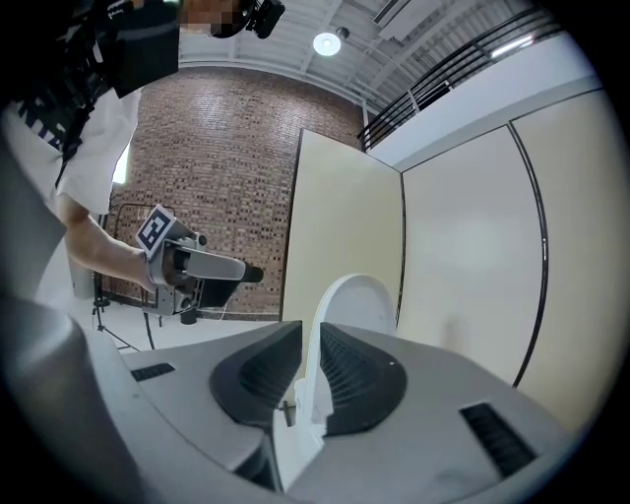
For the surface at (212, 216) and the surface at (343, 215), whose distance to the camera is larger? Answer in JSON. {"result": "surface at (212, 216)"}
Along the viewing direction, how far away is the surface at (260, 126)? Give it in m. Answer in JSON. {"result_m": 2.11}
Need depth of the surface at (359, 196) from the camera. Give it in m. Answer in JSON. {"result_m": 0.87}
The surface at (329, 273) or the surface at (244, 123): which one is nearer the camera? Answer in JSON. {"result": "surface at (329, 273)"}
